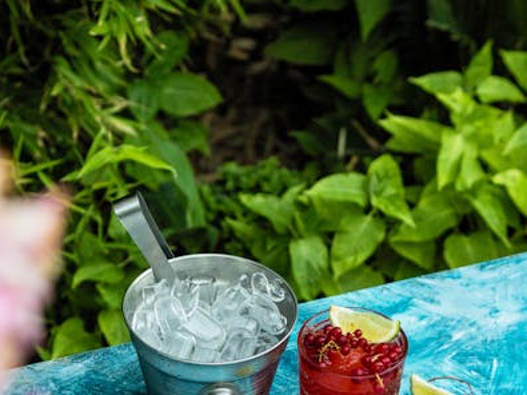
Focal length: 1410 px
Let me know the length of the bucket rim @ (x=216, y=363).
=> 5.2 in
Quick question, how long is the lime wedge @ (x=364, y=323)?
=> 2.3 in
